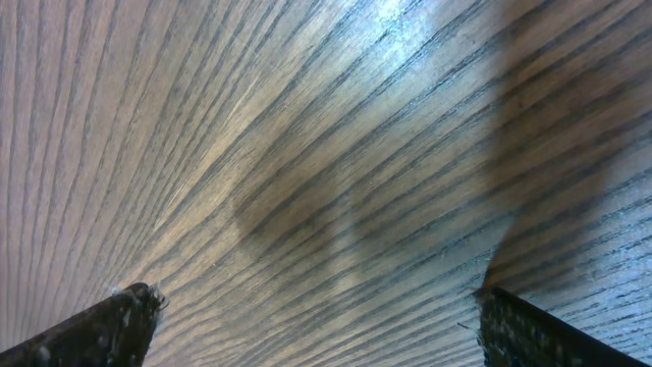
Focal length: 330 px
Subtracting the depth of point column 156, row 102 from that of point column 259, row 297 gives 0.9 inches.
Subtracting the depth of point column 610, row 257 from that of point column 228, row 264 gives 2.3 inches.
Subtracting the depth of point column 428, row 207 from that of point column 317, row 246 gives 0.9 inches.
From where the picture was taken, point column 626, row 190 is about 3.0 inches away.
